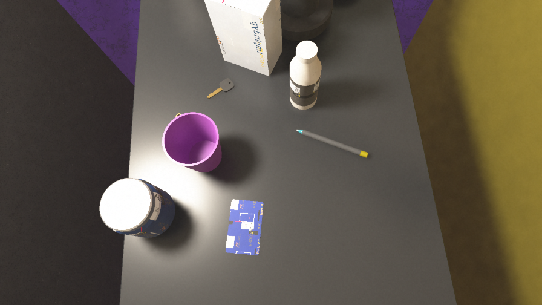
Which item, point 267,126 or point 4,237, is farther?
point 4,237

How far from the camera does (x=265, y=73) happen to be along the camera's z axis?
628 millimetres

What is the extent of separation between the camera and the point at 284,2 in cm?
60.5

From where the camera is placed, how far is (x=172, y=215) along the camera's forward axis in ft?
1.793

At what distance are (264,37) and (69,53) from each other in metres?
0.667

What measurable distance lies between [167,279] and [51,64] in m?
0.642

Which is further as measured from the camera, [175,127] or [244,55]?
[244,55]

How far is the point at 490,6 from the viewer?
28.11 inches

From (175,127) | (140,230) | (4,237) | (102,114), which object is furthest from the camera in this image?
(102,114)

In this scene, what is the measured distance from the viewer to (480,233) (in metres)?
0.817

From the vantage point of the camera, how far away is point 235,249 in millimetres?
540

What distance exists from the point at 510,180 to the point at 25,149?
1.030m

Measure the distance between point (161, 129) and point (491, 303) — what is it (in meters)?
0.846

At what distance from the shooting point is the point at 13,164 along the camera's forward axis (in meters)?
0.692

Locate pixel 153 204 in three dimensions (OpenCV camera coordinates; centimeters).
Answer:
(-16.8, 7.5, 48.1)

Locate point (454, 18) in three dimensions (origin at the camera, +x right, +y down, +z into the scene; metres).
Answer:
(0.470, -0.343, 0.858)

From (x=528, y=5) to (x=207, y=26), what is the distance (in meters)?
0.598

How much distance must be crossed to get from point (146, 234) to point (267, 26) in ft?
1.201

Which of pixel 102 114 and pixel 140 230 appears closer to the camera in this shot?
pixel 140 230

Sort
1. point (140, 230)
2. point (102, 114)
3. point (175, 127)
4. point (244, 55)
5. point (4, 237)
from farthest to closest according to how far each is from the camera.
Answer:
point (102, 114) > point (4, 237) > point (244, 55) > point (175, 127) > point (140, 230)

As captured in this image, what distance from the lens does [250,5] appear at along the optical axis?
48.5 centimetres

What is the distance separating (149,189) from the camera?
0.484 meters

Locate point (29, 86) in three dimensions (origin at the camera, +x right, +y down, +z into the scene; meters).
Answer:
(-0.542, -0.148, 0.754)
